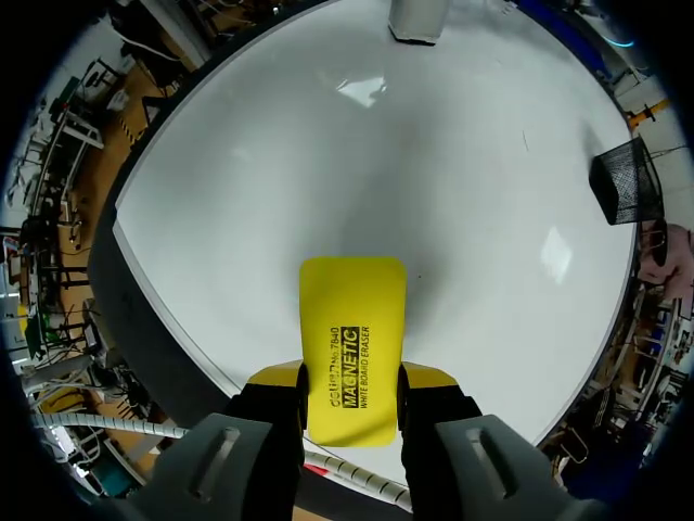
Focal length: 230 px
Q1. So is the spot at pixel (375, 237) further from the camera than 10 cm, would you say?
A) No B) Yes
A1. B)

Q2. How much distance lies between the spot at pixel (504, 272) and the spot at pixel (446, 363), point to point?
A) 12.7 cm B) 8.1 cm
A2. B)

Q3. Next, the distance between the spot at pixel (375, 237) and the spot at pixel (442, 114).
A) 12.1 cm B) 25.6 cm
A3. A)

